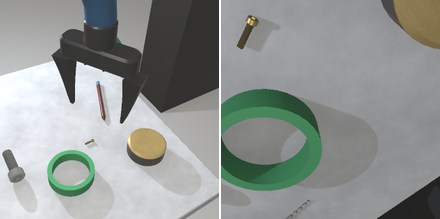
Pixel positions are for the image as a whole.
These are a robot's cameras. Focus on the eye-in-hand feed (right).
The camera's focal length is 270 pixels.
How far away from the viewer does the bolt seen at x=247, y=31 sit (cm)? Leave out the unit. 17.2
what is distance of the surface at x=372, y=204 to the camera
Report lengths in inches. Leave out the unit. 12.5
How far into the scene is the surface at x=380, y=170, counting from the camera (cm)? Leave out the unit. 28.3
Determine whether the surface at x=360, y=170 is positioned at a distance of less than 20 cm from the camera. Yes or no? No.
